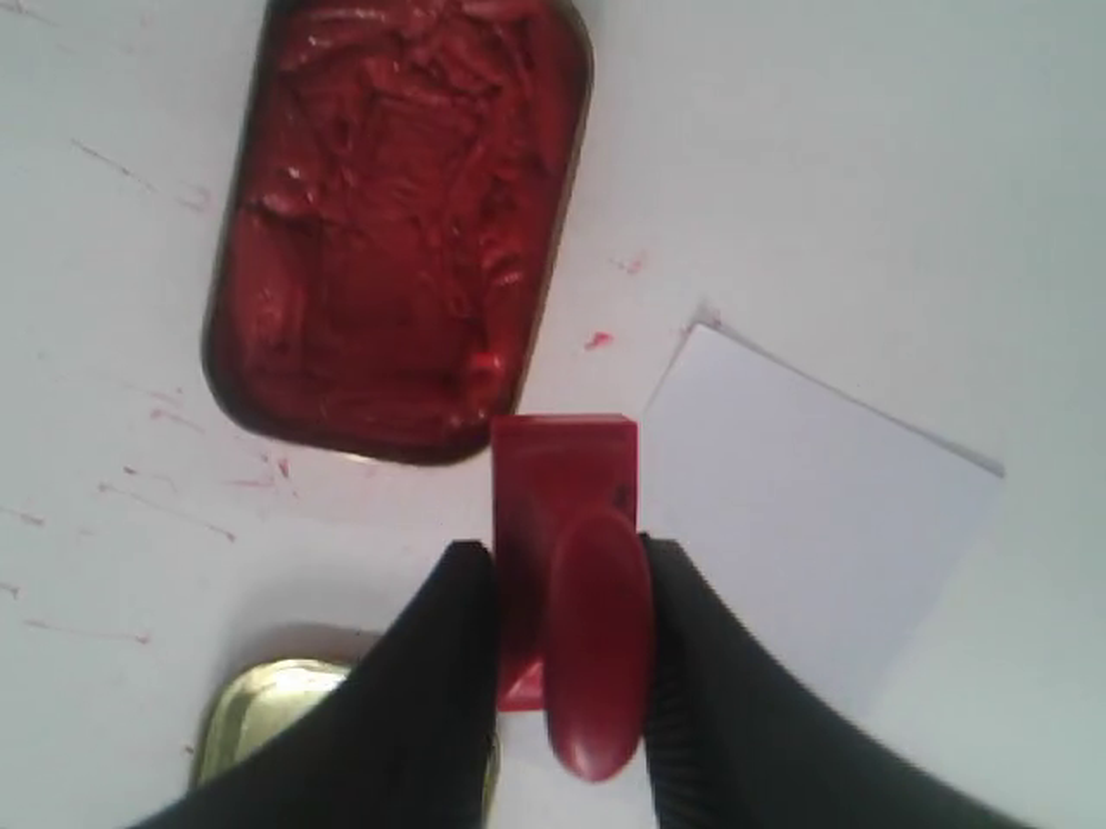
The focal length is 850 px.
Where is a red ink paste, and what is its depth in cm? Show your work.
Location: (417, 125)
Edges: (239, 184), (551, 244)
Apparent span = √((551 − 239)² + (244 − 184)²) = 318 px
Real span ≈ 8.4 cm
Depth = focal length × real span / apparent span = 850 × 8.4 / 318 = 22.5 cm
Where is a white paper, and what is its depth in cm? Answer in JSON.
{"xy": [826, 518], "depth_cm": 25.7}
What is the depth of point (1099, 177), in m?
0.25
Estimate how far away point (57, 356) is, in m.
0.24
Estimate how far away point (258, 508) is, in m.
0.25
